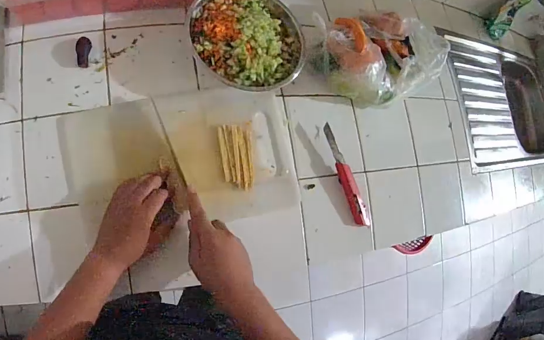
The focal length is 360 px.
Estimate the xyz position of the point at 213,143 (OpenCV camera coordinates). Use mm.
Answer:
(-97, -44, 596)

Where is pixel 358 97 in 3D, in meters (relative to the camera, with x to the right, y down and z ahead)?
(0.174, -0.140, 0.687)

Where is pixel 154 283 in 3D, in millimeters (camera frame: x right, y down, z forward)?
(-178, 178, 519)

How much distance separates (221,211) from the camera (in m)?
0.599

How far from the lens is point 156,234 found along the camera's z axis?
1.732ft

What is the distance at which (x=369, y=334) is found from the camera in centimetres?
169.2

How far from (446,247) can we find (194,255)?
6.076ft

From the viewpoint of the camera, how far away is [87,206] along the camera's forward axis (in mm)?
505

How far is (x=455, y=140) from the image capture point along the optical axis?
841 millimetres

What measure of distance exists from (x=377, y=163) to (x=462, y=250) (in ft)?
5.455

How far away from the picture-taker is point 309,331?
61.51 inches

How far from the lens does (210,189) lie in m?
0.586

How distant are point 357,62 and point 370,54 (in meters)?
0.036

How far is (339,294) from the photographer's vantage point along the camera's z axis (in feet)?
5.295

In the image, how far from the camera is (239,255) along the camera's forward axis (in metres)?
0.507
